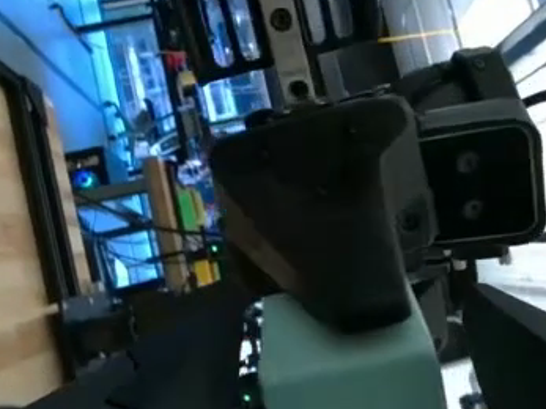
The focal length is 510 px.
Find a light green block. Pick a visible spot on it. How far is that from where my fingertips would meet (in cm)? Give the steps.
Where the fingertips would meet: at (354, 309), depth ~ 11.0 cm
Light green block: at (353, 386), depth ~ 8.6 cm
Ahead = object depth - fingertip depth = 8.6 - 11.0 = -2.4 cm
Right of the fingertips ~ -0.2 cm
Down from the fingertips ~ 0.9 cm
Distance = sqrt(ahead**2 + right**2 + down**2) = sqrt((-2.4)**2 + (-0.2)**2 + 0.9**2) = 2.6 cm
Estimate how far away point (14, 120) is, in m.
0.699
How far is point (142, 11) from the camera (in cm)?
476.7
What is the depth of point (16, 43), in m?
3.046
